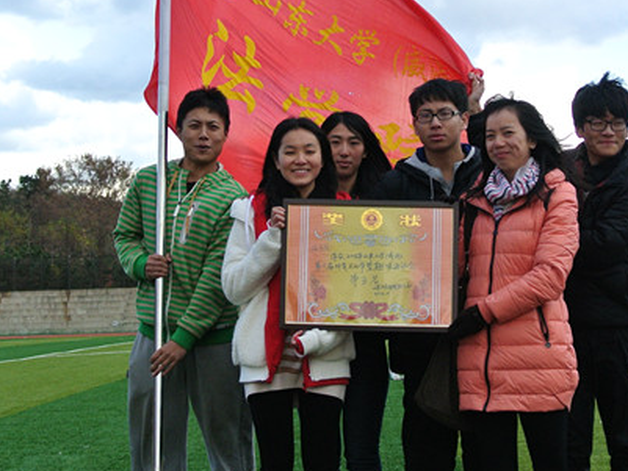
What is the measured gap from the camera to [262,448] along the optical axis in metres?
3.32

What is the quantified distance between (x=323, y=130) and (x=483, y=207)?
834 mm

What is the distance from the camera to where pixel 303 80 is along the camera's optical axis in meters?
5.03

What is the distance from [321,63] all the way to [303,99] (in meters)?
0.25

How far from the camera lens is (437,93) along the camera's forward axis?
3.58 meters

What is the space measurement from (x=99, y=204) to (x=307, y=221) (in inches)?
1828

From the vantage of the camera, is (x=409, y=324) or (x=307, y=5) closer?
(x=409, y=324)

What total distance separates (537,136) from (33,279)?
36.8 meters

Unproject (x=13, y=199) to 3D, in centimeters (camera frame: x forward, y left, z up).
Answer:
(6210, 2032, 243)

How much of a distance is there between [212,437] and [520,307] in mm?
1423

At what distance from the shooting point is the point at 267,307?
3.27 metres

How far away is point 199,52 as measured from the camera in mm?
4362

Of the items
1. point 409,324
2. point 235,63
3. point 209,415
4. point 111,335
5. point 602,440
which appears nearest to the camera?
point 409,324

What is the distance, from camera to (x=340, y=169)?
3.80 m

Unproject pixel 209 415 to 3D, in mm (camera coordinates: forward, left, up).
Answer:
(3674, 424, -730)

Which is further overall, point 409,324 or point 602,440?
point 602,440

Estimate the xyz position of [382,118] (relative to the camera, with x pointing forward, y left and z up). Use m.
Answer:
(5.48, -0.42, 0.71)

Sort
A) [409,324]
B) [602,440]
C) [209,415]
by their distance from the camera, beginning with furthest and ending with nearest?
[602,440]
[209,415]
[409,324]

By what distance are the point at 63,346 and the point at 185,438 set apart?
19431mm

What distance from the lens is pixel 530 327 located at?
3.07 meters

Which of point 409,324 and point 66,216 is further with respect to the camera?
point 66,216

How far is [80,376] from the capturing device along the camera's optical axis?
13.2 meters

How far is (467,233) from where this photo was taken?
3284mm
